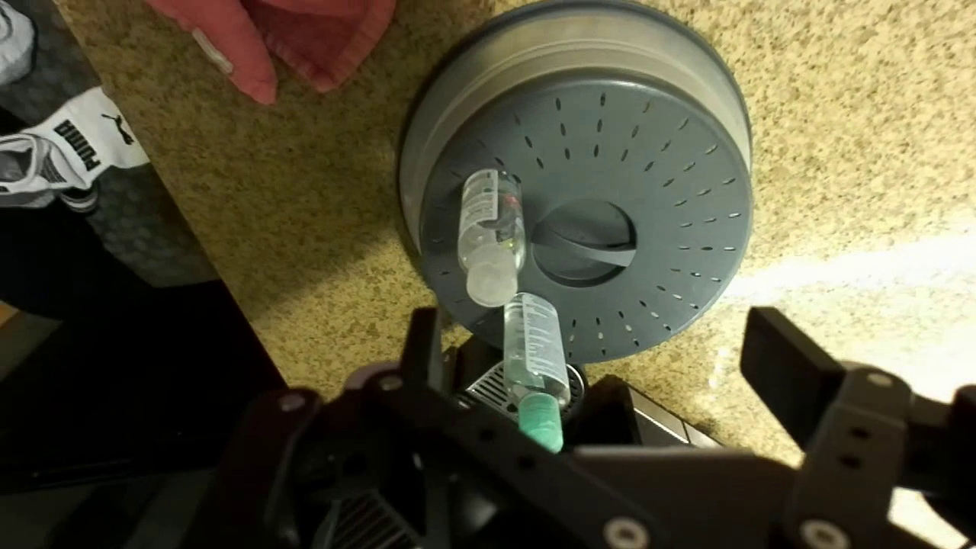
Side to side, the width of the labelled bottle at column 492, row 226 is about 33 millimeters.
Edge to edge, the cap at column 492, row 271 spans 23 millimeters.
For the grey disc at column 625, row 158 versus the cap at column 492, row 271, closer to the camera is the cap.
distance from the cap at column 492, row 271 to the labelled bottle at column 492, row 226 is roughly 28 millimeters
